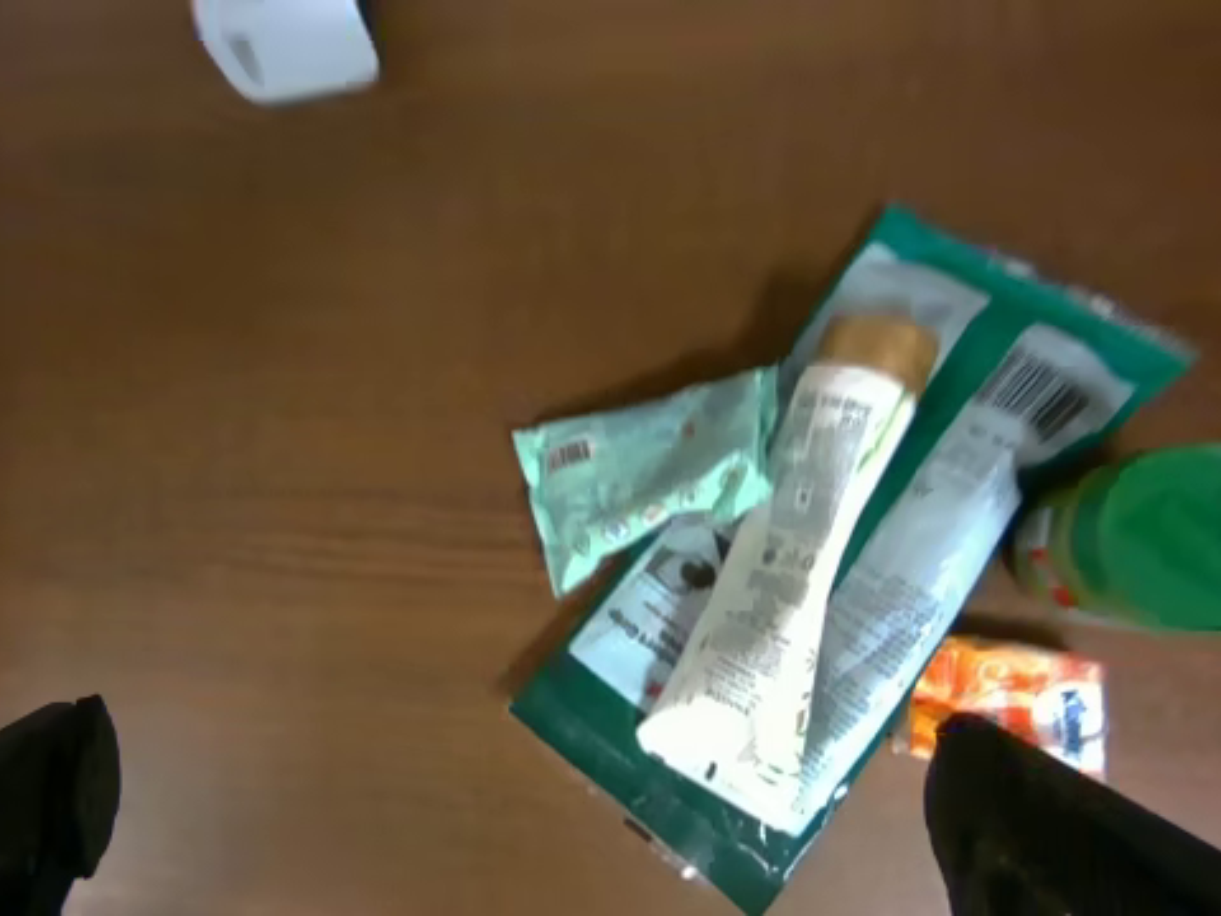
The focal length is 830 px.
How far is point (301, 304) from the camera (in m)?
0.474
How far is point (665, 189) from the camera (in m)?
0.439
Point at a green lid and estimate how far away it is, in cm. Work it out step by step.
Pixel: (1196, 533)
Opposite edges: (1194, 446), (1194, 629)
Apparent span = 629 - 446 = 183 px
Physical span ≈ 6.4 cm
Depth = focal length * physical span / apparent span = 830 * 6.4 / 183 = 29.0 cm
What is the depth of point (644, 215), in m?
0.439
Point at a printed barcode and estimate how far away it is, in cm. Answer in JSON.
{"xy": [1039, 395], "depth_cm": 34.0}
